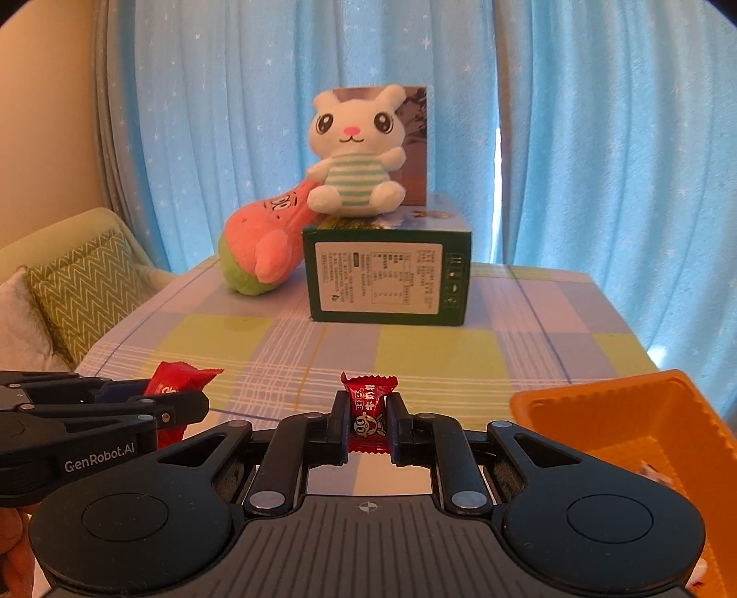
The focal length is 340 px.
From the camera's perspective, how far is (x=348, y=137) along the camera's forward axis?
0.371 meters

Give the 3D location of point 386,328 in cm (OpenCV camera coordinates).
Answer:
(2.5, 1.3, 43.5)

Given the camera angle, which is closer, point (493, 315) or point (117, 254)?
point (493, 315)

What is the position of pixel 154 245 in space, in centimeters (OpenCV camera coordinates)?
(-86.2, -29.7, 119.8)

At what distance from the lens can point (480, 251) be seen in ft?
2.093

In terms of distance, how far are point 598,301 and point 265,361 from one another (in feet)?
1.695

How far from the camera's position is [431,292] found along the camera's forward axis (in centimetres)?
41.5

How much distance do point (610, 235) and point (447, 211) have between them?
0.382 metres

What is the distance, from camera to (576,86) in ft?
1.501

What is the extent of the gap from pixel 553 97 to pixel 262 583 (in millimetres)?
761

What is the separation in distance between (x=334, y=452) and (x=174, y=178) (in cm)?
123.5

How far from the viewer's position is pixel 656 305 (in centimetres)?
55.0

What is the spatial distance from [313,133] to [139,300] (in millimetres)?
929

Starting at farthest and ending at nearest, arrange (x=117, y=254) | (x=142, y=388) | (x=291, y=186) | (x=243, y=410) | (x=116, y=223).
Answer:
(x=116, y=223)
(x=117, y=254)
(x=291, y=186)
(x=243, y=410)
(x=142, y=388)

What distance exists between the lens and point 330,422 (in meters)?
0.100

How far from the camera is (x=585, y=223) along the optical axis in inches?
22.45

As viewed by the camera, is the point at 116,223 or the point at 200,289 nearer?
the point at 200,289

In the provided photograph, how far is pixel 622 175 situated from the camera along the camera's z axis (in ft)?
1.572

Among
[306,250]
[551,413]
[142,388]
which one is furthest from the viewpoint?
[306,250]

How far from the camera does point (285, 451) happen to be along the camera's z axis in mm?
74

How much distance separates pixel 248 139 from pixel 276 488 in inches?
35.09

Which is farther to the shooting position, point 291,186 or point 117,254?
point 117,254

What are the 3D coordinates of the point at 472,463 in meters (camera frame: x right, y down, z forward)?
(0.023, 0.032, 0.069)
